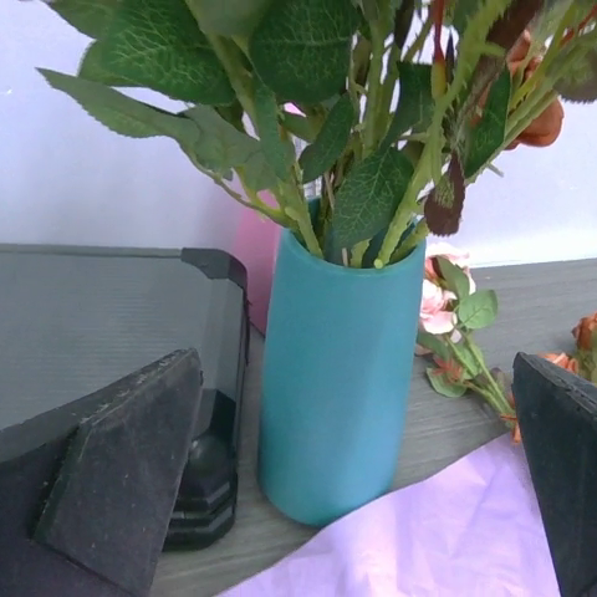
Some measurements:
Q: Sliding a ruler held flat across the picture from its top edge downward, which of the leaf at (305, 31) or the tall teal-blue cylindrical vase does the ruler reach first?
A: the leaf
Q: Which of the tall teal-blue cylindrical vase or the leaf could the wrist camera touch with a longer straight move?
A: the tall teal-blue cylindrical vase
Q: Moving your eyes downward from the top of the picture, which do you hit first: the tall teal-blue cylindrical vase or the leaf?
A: the leaf
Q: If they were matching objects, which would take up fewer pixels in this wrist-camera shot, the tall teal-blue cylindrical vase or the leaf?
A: the tall teal-blue cylindrical vase
